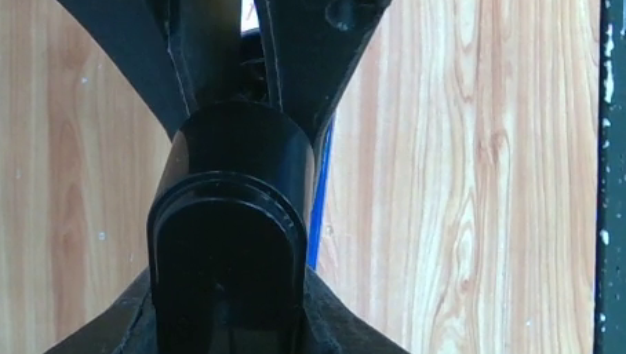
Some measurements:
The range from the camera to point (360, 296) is 29 centimetres.
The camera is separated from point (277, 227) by 9 centimetres.
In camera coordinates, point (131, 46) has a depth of 10 centimetres.
